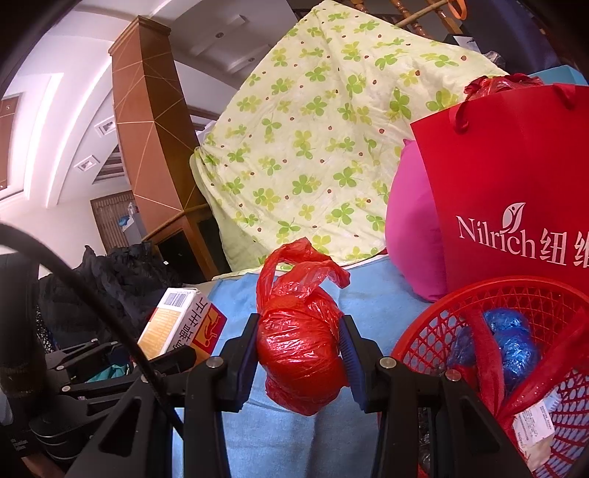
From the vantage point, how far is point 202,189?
1139mm

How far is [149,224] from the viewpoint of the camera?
1119 mm

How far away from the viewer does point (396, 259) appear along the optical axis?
1.734 feet

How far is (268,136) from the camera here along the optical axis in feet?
3.242

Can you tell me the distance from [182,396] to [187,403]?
0.035ft

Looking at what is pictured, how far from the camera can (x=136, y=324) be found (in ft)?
1.984

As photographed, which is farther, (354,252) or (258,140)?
(258,140)

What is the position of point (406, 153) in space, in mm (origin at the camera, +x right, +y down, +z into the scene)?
(301, -290, 524)

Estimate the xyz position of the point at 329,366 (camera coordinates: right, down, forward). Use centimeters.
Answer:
(1.5, 4.9, 9.5)

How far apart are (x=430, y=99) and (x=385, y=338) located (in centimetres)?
59.9

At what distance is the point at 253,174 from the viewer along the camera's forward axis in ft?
3.452

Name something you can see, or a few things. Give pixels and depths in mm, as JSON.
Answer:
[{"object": "crinkly red bag", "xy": [300, 346], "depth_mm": 98}]

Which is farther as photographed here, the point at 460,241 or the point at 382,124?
the point at 382,124

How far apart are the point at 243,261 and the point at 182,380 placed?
1.172 meters

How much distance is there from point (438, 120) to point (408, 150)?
391 millimetres

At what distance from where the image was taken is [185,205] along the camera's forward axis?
3.443ft

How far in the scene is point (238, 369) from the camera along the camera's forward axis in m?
0.075

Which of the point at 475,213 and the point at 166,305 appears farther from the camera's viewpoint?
the point at 475,213
